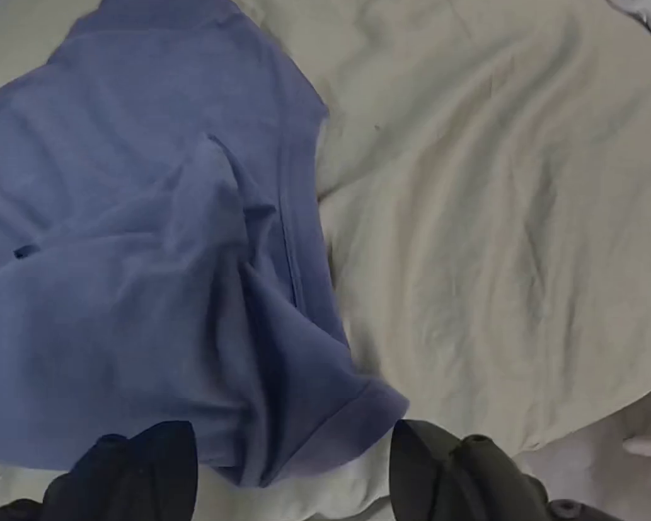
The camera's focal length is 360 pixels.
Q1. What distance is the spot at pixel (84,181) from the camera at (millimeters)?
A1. Approx. 226 mm

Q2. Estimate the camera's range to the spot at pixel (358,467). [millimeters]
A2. Approx. 140 mm

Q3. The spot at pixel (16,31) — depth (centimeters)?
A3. Approx. 32.9 cm

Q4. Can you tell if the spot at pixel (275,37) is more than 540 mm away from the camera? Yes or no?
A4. No

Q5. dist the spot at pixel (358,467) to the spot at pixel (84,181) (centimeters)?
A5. Approx. 26.4 cm

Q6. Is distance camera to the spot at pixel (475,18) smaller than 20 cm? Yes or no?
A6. No

